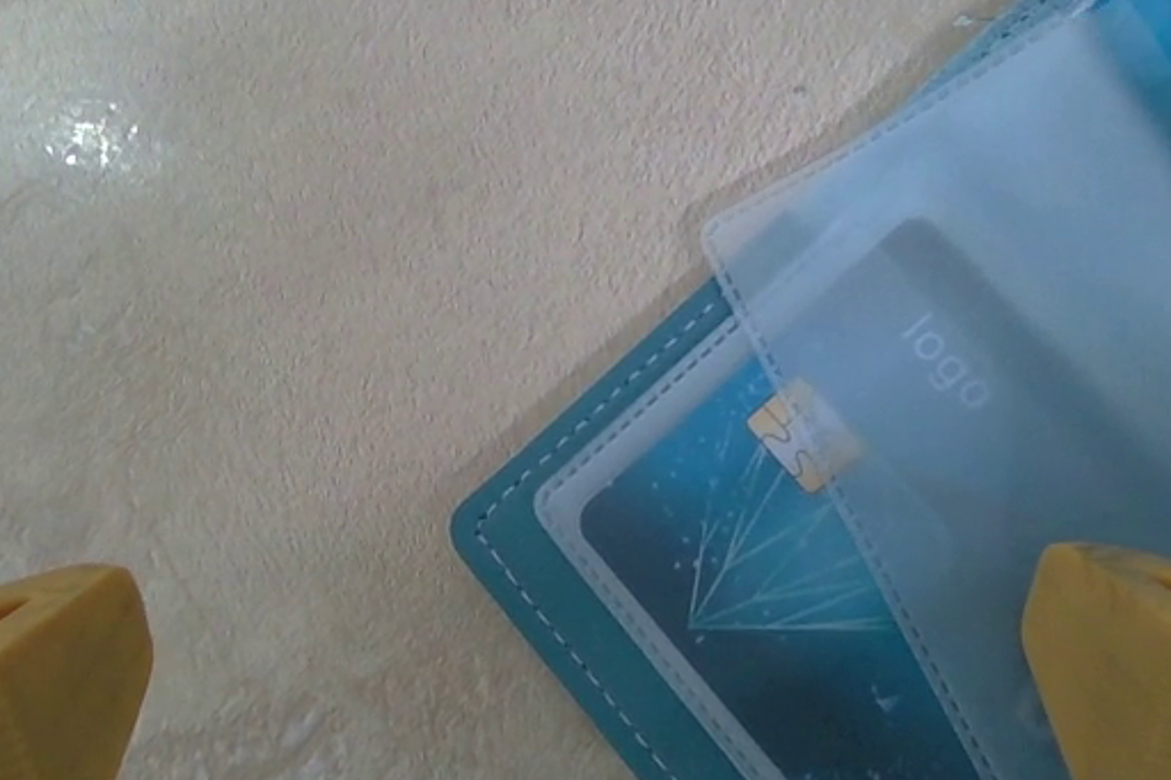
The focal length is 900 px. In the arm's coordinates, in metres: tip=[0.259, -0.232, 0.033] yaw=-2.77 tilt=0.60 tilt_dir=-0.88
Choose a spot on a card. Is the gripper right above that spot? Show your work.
Card: pixel (739, 575)
Spot straight below the gripper: (601, 565)
Error right in the image ≈ 0.016 m
Error up in the image ≈ 0.000 m
Image right, in the arm's axes = (cos(yaw), sin(yaw)) = (cos(-2.77), sin(-2.77)) = (-0.932, -0.363)
Image up, in the arm's axes = (-sin(yaw), cos(yaw)) = (0.363, -0.932)
Move = error right · image right + error up · image up = 0.016 · (-0.932, -0.363) + 0.000 · (0.363, -0.932) = (-0.015, -0.006) m
Target = tip + move = (0.259, -0.232) + (-0.015, -0.006) = (0.244, -0.238) m
Length of the move = √((-0.015)² + (-0.006)²) = 0.016 m
Lined up (within 0.02 m)? 0.016 < 0.02, so yes
